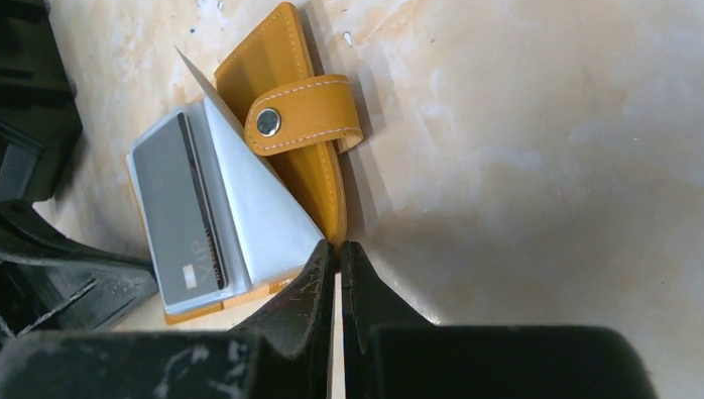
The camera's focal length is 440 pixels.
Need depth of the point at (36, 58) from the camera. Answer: 32.5 cm
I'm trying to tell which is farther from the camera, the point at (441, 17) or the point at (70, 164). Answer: The point at (70, 164)
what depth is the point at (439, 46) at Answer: 13.7 cm
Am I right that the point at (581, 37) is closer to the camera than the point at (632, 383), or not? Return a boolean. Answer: False
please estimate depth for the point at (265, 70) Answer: 17.3 cm
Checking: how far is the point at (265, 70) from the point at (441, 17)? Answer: 7.3 cm
